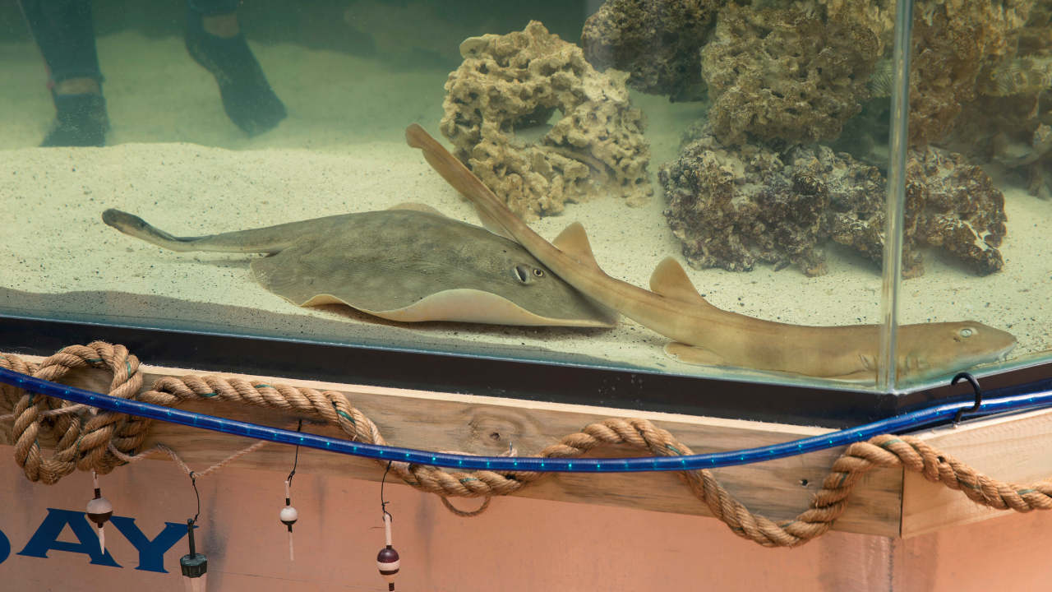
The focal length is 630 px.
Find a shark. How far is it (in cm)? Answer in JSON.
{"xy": [712, 321], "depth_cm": 69.0}
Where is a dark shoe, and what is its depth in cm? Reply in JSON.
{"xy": [236, 77], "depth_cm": 110.6}
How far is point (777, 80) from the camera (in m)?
0.72
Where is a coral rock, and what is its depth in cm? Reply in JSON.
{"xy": [522, 116], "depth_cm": 93.3}
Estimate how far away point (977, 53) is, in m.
0.62
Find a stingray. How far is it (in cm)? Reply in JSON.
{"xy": [397, 266], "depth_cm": 85.5}
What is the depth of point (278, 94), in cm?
108.4
